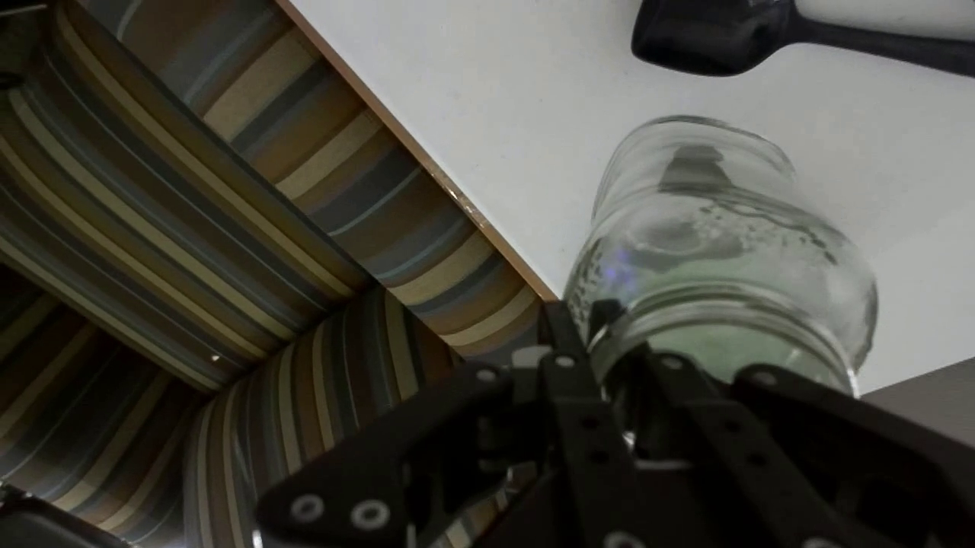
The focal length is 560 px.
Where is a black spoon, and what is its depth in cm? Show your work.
Pixel: (702, 36)
Edge pixels: (633, 37), (935, 38)
Size in the image = sqrt((935 - 633)^2 + (38 - 37)^2) = 302 px
Real size ≈ 16.7 cm
Distance = focal length * real size / size in the image = 560 * 16.7 / 302 = 31.0 cm
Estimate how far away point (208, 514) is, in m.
0.77
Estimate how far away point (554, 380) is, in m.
0.12
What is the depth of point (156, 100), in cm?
64.4
